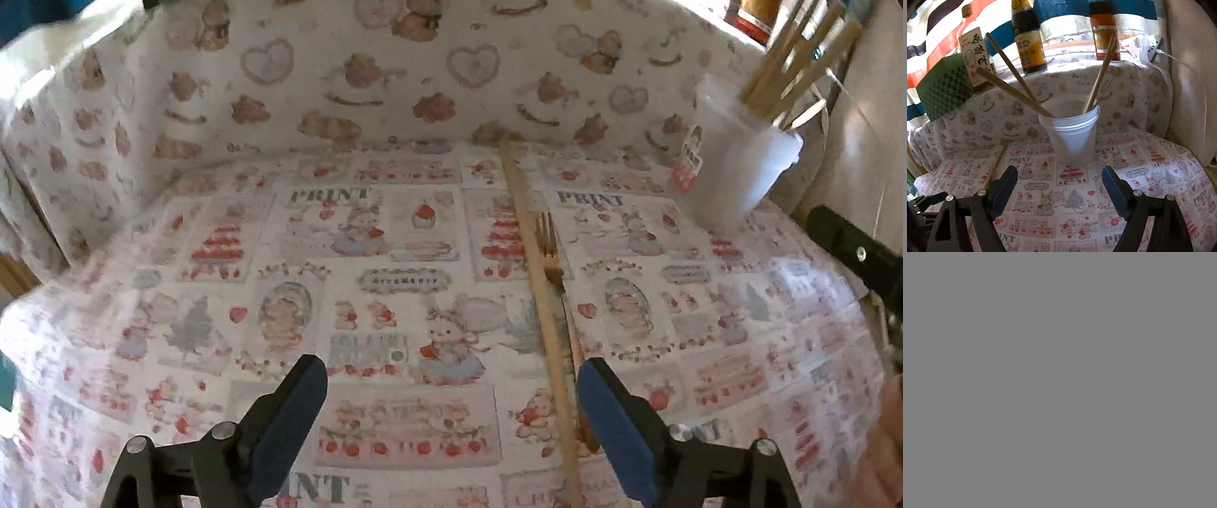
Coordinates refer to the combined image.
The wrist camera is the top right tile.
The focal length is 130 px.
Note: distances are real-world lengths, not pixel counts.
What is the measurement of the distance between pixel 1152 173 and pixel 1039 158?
22.1 cm

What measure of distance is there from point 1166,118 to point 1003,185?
1.278 feet

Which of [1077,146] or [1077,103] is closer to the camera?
[1077,146]

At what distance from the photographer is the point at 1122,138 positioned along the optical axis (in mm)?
253

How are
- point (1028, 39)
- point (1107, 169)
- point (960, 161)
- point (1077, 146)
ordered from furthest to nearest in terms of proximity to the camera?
point (960, 161), point (1028, 39), point (1077, 146), point (1107, 169)

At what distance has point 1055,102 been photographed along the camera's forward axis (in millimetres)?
224

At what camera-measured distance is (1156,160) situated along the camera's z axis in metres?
0.184

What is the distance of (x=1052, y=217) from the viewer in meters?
0.142

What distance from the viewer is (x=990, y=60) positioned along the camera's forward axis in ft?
0.739

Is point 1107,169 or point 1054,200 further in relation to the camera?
point 1054,200

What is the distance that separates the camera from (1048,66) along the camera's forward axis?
11.23 inches

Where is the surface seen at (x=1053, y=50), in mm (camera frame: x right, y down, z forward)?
(-23, -222, 323)

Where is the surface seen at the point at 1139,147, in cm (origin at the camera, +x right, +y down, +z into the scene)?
(15.9, 4.2, 22.1)

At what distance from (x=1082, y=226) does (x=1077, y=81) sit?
24.6 cm

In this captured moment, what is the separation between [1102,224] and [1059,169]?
0.123 meters

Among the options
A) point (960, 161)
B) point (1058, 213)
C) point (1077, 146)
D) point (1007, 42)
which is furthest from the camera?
point (960, 161)

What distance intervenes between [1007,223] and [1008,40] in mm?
373

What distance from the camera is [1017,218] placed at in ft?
0.470

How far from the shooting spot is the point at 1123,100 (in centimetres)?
26.5

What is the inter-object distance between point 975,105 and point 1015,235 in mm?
276

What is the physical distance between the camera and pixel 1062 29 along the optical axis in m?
0.181

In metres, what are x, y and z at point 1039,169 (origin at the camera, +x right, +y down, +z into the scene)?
(-0.042, 0.082, 0.223)
